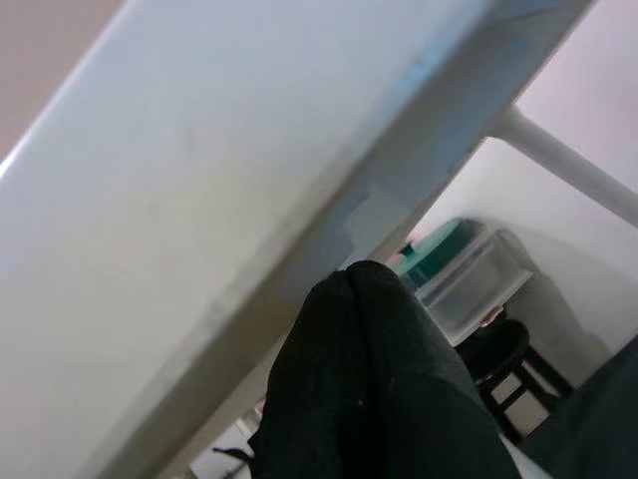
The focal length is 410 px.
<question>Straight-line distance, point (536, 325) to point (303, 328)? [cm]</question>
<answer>90.2</answer>
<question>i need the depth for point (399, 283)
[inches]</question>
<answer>3.1</answer>
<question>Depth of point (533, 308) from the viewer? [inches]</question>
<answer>32.2</answer>
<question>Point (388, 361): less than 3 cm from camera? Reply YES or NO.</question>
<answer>NO</answer>
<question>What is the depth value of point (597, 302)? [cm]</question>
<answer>75.5</answer>
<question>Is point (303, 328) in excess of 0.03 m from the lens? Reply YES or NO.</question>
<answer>YES</answer>
